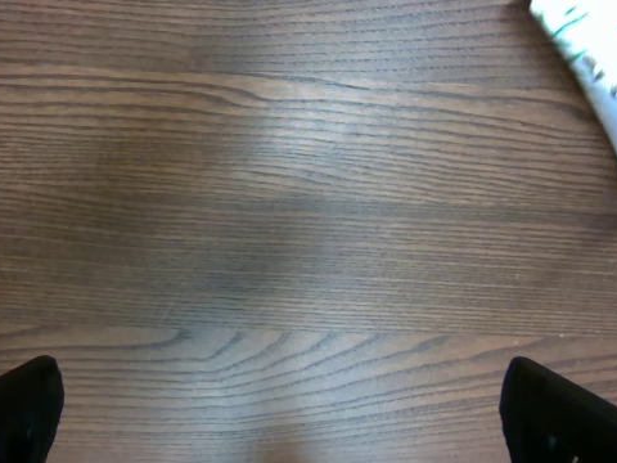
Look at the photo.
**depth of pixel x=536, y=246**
~11.3 inches

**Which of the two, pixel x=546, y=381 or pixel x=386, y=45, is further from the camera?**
Pixel x=386, y=45

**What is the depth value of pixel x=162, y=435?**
~11.4 inches

